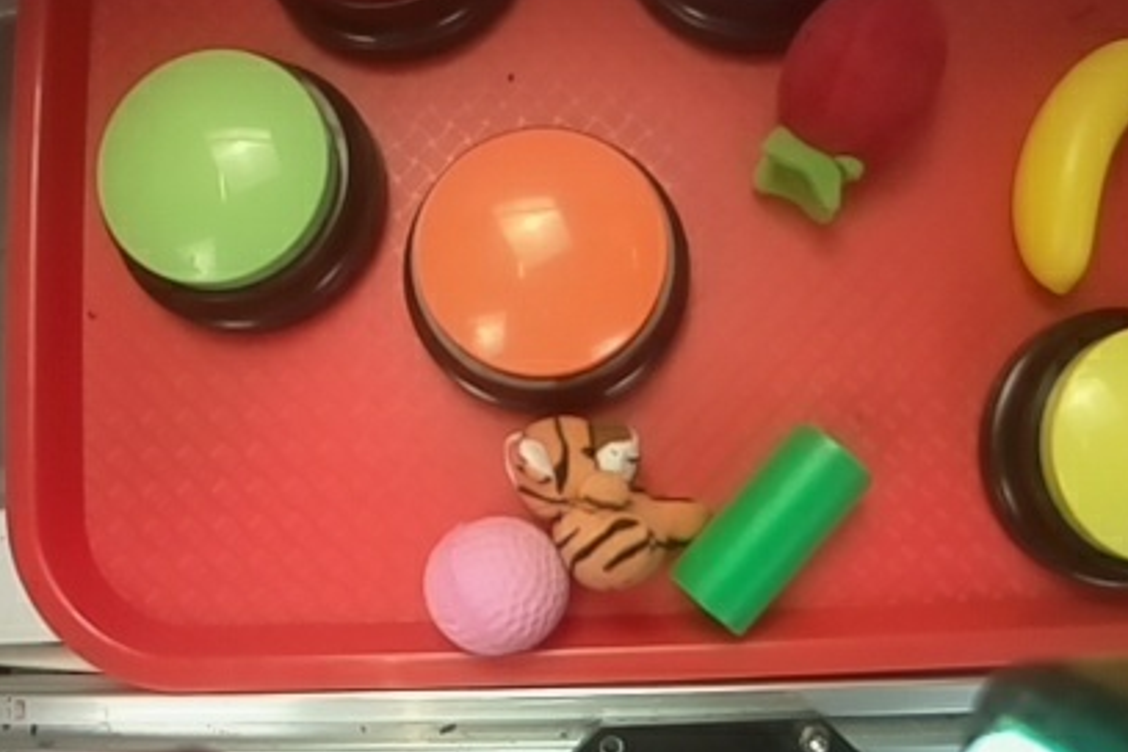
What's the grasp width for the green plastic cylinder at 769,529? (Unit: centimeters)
The green plastic cylinder at 769,529: about 2.8 centimeters.
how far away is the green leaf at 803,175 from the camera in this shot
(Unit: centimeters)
Somewhere near 27.2 centimeters.
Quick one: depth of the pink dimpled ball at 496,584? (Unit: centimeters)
The pink dimpled ball at 496,584 sits about 25.5 centimeters away.
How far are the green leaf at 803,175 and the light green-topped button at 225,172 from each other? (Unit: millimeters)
About 169 millimeters apart.
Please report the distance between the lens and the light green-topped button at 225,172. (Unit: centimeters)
It's 25.8 centimeters away.
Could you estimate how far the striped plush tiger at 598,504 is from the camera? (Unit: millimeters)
About 261 millimeters.
